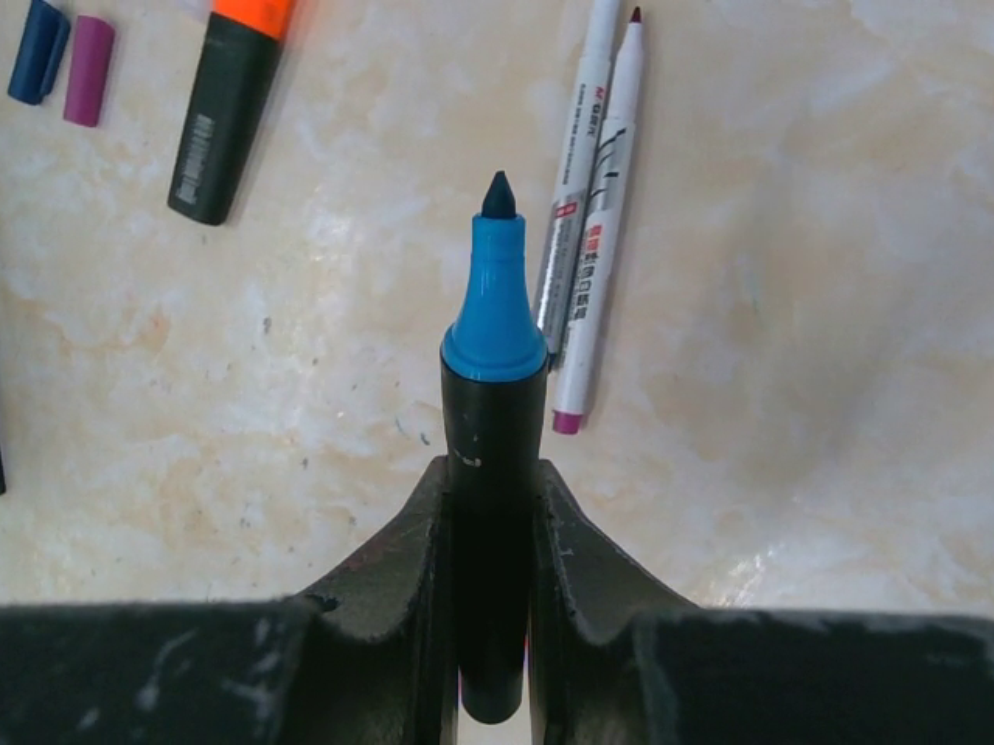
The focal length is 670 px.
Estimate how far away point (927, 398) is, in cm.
19.5
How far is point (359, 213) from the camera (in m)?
0.25
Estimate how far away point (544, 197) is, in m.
0.22
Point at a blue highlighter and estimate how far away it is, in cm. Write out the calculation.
Location: (491, 349)
Endpoints: (448, 447), (538, 447)
Apparent size = 538 - 448 = 90 px
True size ~ 1.4 cm
Depth = focal length * true size / apparent size = 670 * 1.4 / 90 = 10.4 cm
